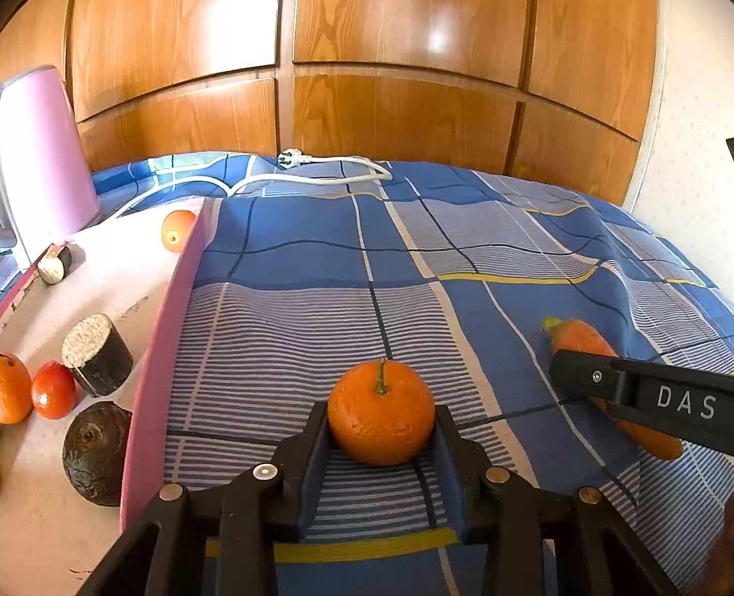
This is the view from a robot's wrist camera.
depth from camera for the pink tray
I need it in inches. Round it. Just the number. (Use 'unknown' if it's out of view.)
4
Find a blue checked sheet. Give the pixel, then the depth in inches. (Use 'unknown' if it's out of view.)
(288, 259), 9 in
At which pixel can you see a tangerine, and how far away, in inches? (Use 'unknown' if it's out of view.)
(381, 411), 4 in
